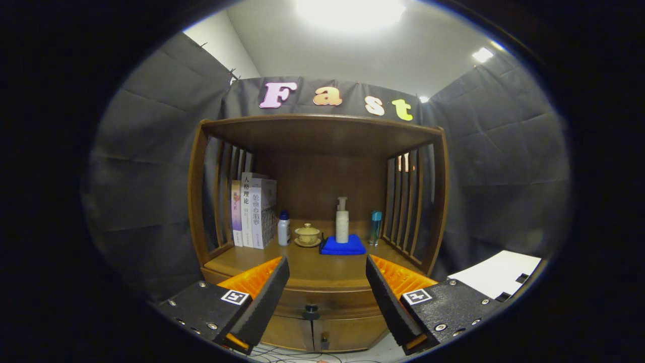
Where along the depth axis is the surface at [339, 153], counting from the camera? 57.0 centimetres.
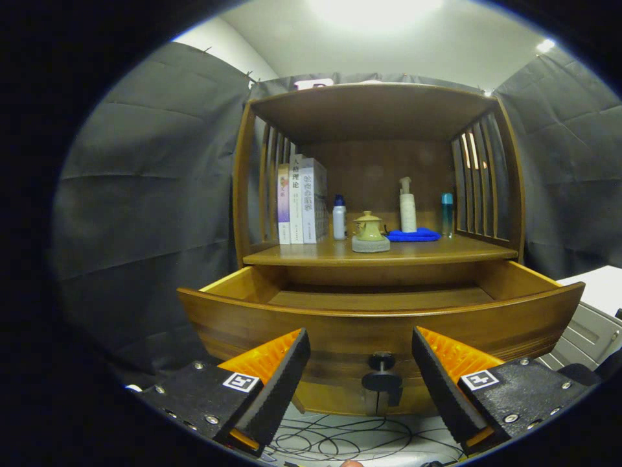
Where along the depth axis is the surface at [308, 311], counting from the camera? 17.7 centimetres.
